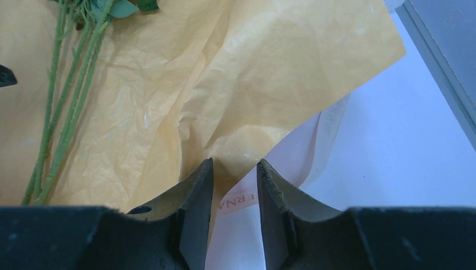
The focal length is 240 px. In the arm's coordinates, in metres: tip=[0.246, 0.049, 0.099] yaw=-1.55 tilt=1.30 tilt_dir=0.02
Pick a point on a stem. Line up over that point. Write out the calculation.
Stem: pixel (62, 17)
Where the gripper would land: (234, 163)
Gap right in the picture ≈ -0.216 m
Gap up in the picture ≈ 0.211 m
Picture right, in the arm's axes = (cos(yaw), sin(yaw)) = (cos(-1.55), sin(-1.55)) = (0.021, -1.000)
Picture up, in the arm's axes = (-sin(yaw), cos(yaw)) = (1.000, 0.021)
Move = gap right * picture right + gap up * picture up = -0.216 * (0.021, -1.000) + 0.211 * (1.000, 0.021) = (0.206, 0.220) m
New position = tip + move = (0.246, 0.049) + (0.206, 0.220) = (0.452, 0.269) m
Distance to move = sqrt(0.206^2 + 0.220^2) = 0.301 m
Lined up already (within 0.02 m)? 0.301 >= 0.02, so no
